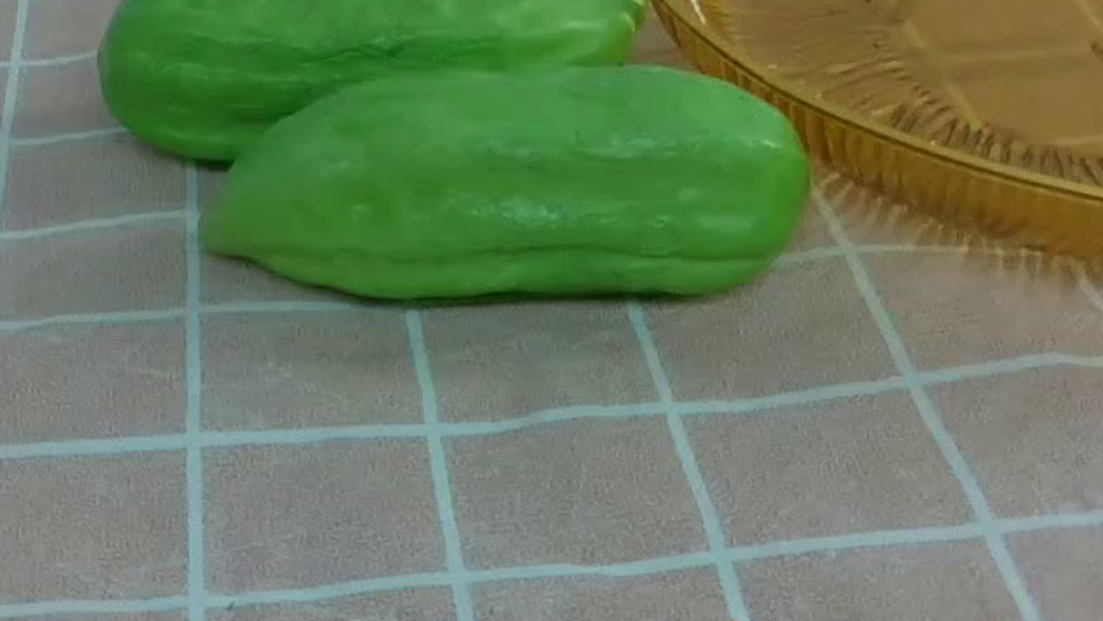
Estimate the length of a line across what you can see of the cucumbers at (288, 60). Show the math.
Actual span ≈ 12.2 cm
Edge pixels: (98, 60), (620, 60)
Span in pixels = 620 − 98 = 522 px
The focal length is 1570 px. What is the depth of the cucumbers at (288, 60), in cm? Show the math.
Distance = focal length × actual span / span in pixels = 1570 × 12.2 / 522 = 36.7 cm
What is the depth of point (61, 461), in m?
0.31
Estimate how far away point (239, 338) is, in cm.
33.2
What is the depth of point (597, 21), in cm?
36.1
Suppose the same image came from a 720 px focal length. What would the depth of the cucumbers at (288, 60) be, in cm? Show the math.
Distance = focal length × actual span / span in pixels = 720 × 12.2 / 522 = 16.8 cm
